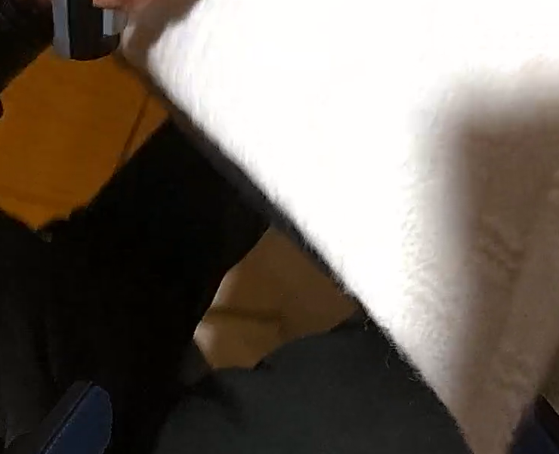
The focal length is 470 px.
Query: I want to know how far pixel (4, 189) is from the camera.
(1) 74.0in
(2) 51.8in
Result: 2
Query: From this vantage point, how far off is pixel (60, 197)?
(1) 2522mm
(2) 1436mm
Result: 2
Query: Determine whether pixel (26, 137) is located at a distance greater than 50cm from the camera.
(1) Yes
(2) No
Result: 1
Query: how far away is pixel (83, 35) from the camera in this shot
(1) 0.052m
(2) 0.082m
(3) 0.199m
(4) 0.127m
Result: 3
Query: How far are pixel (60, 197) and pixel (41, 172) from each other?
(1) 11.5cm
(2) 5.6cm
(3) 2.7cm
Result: 1
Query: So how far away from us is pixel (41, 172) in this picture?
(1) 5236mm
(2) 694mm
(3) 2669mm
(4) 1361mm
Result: 4
